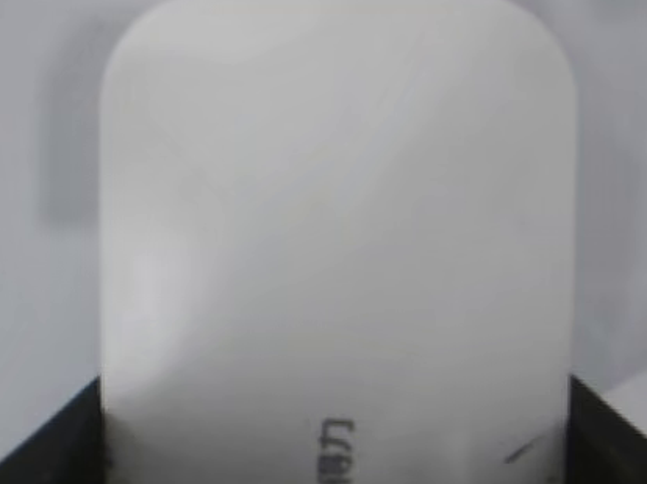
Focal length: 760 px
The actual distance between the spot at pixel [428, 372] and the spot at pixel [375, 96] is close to 4cm.
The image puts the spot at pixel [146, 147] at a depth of 10cm.
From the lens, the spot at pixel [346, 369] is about 10cm away.
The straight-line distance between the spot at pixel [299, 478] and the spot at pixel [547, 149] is 5cm.
